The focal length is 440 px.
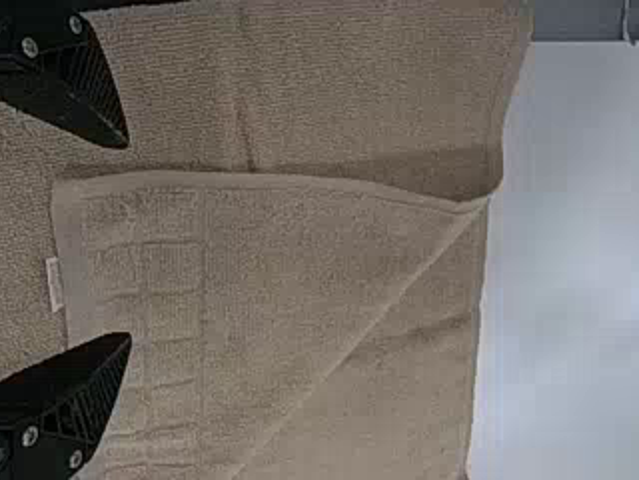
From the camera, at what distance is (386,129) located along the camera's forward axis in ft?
0.866

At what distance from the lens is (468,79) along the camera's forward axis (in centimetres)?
27.6

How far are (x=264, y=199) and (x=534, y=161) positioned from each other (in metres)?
0.203

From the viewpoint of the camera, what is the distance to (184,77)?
21.4cm

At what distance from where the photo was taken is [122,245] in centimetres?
22.1

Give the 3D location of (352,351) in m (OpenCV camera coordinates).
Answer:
(0.023, 0.078, 0.308)

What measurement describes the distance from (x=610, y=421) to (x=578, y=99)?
0.354 metres

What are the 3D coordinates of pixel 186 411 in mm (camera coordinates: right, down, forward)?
(-84, 107, 267)

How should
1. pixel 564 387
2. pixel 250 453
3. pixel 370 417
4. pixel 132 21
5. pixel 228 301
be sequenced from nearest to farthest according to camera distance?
pixel 132 21
pixel 228 301
pixel 250 453
pixel 370 417
pixel 564 387

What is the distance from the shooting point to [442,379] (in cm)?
35.1

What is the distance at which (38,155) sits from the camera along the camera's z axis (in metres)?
0.199

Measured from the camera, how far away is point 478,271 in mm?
331

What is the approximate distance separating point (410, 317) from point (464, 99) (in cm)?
15.2

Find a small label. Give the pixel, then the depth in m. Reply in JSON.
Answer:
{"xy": [54, 287], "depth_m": 0.214}

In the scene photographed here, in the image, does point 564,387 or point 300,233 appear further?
point 564,387

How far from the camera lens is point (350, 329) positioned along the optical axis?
0.293m

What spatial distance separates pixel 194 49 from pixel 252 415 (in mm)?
225

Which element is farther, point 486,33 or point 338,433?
point 338,433
